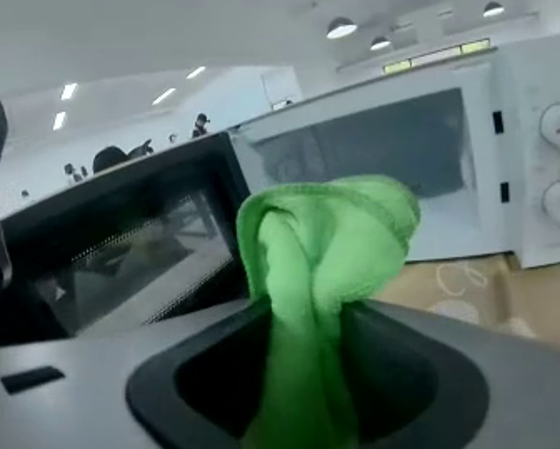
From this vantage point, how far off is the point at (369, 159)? 47.5 cm
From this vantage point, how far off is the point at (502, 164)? 19.9 cm
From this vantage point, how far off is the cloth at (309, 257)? 10.8 cm
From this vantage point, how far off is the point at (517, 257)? 23.9 cm
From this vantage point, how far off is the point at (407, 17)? 397.0 cm
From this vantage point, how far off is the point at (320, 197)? 10.5 cm
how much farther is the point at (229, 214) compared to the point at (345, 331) 24.7 cm
